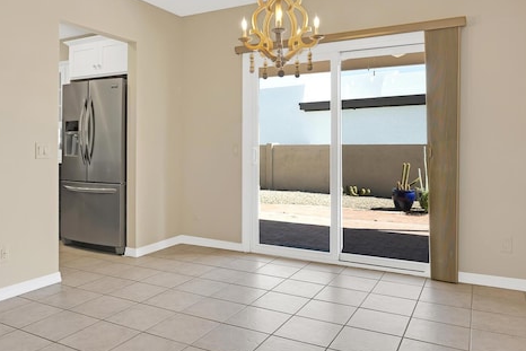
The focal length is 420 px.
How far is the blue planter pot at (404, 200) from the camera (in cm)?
423.8
